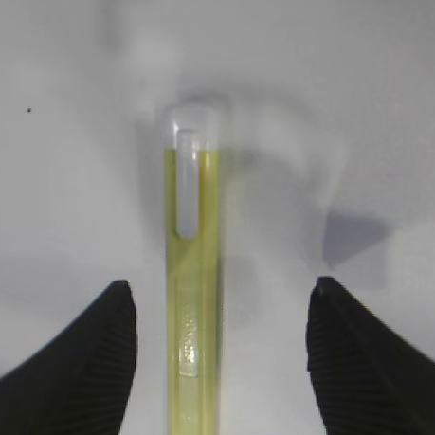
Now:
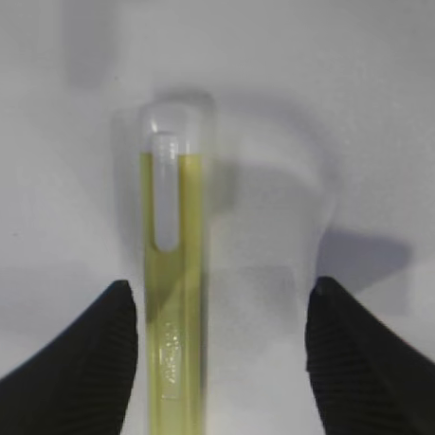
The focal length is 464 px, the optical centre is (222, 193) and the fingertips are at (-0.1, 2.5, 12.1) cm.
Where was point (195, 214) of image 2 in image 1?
[212, 203]
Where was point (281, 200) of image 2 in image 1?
[287, 187]
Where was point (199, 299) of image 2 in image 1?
[215, 282]
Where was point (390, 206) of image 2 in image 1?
[381, 192]
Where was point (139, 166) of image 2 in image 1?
[163, 162]
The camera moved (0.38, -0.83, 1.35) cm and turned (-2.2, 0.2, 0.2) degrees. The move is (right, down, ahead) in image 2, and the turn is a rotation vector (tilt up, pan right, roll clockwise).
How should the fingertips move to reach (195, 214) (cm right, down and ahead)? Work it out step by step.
Same point in image 1: (212, 203)
Lens distortion: small
Without the rotation = (212, 203) rotated by (2.2, -0.2, -0.2) degrees = (210, 185)
Parallax in y = 185 − 214 = -29 px
Pixels from centre = 185 − 193 = -8 px
Depth = (focal length × move down − pixels from centre × move ahead) / parallax = (464 × (-0.83) − (-8) × 1.35) / (-29) = (-385.12 − (-10.8)) / (-29) = -374.32 / (-29) = 12.9 cm
Right of the camera = (x − centre x) × depth / focal length = (195 − 222) × 12.9 / 464 = -0.8 cm
Down from the camera = (y − centre y) × depth / focal length = (214 − 193) × 12.9 / 464 = 0.6 cm
From the fingertips = (right, down, depth) − fingertips = (-0.8, 0.6, 12.9) − (-0.1, 2.5, 12.1) = (-0.7, -1.9, 0.8) cm
Is that point where the fingertips would close? no
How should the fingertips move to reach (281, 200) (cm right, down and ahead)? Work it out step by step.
Same point in image 1: (287, 187)
Lens distortion: small
Without the rotation = (287, 187) rotated by (2.2, -0.2, -0.2) degrees = (285, 169)
Parallax in y = 169 − 200 = -31 px
Pixels from centre = 169 − 193 = -24 px
Depth = (focal length × move down − pixels from centre × move ahead) / parallax = (464 × (-0.83) − (-24) × 1.35) / (-31) = (-385.12 − (-32.4)) / (-31) = -352.72 / (-31) = 11.4 cm
Right of the camera = (x − centre x) × depth / focal length = (281 − 222) × 11.4 / 464 = 1.4 cm
Down from the camera = (y − centre y) × depth / focal length = (200 − 193) × 11.4 / 464 = 0.2 cm
From the fingertips = (right, down, depth) − fingertips = (1.4, 0.2, 11.4) − (-0.1, 2.5, 12.1) = (1.5, -2.3, -0.7) cm
Is that point where the fingertips would close? no
